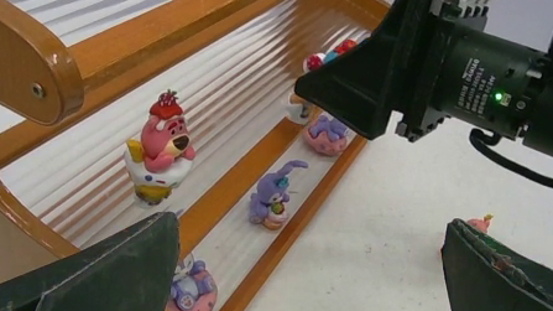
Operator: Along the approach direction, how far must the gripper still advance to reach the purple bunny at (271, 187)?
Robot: approximately 225 mm
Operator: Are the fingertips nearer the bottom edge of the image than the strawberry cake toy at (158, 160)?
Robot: yes
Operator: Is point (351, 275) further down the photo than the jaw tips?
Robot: yes
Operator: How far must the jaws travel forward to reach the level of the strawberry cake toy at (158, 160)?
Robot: approximately 100 mm
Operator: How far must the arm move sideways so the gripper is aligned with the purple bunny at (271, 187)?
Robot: left 54 mm
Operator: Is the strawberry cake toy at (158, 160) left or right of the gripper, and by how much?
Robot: left 93 mm
